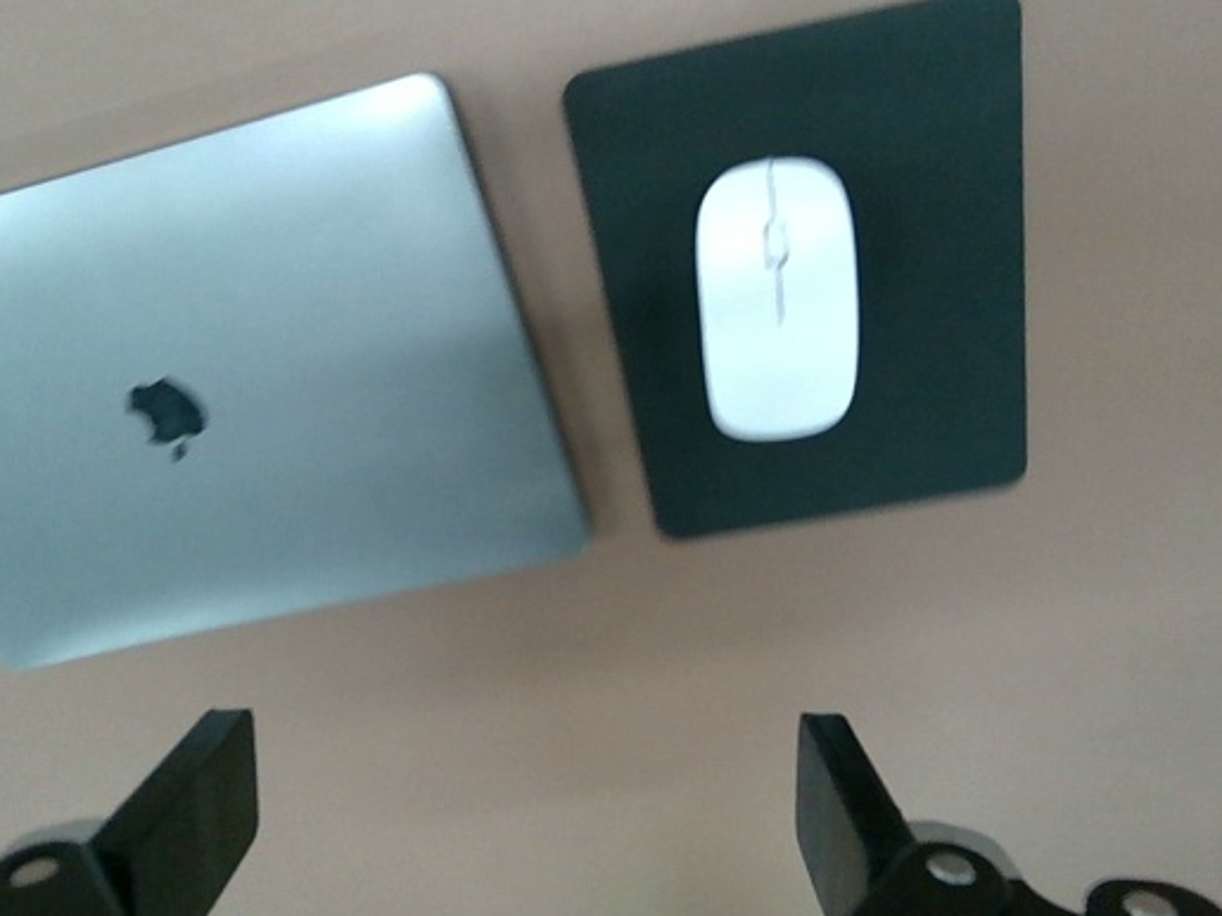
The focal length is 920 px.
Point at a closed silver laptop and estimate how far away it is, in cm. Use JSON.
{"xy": [200, 380], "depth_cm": 37.2}
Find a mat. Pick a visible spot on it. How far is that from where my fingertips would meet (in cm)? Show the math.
Where the fingertips would meet: pixel (528, 735), depth ≈ 16.4 cm
Mat: pixel (888, 93), depth ≈ 33.0 cm
Ahead = object depth - fingertip depth = 33.0 - 16.4 = 16.6 cm
Right of the fingertips ≈ 11.9 cm
Down from the fingertips ≈ -16.8 cm
Distance = √(ahead² + right² + down²) = √(16.6² + 11.9² + (-16.8)²) = 26.4 cm
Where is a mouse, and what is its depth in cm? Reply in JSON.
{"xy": [774, 297], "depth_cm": 34.9}
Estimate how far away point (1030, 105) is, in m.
0.332
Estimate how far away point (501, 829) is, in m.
0.498
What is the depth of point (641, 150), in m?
0.341
